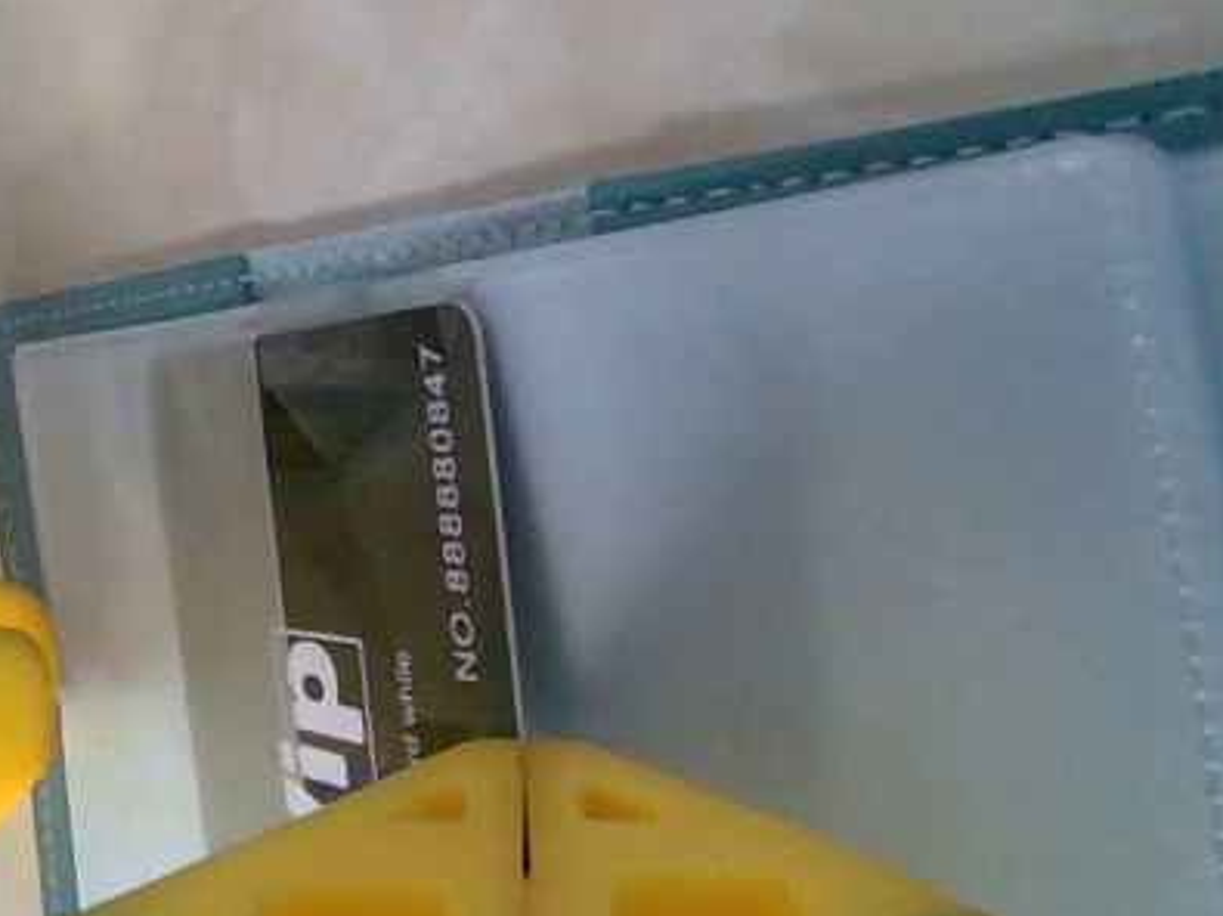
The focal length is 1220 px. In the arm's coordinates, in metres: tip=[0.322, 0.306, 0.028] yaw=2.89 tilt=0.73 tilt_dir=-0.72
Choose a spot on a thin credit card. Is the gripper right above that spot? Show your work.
Thin credit card: at (397, 657)
Spot straight below the gripper: (615, 744)
Error right in the picture ≈ -0.023 m
Error up in the picture ≈ 0.002 m
Picture right, in the arm's axes = (cos(yaw), sin(yaw)) = (cos(2.89), sin(2.89)) = (-0.969, 0.249)
Picture up, in the arm's axes = (-sin(yaw), cos(yaw)) = (-0.249, -0.969)
Move = error right × picture right + error up × picture up = -0.023 × (-0.969, 0.249) + 0.002 × (-0.249, -0.969) = (0.022, -0.008) m
Target = tip + move = (0.322, 0.306) + (0.022, -0.008) = (0.344, 0.298) m
Distance to move = √(0.022² + (-0.008)²) = 0.023 m
Lined up (within 0.02 m)? 0.023 ≥ 0.02, so no
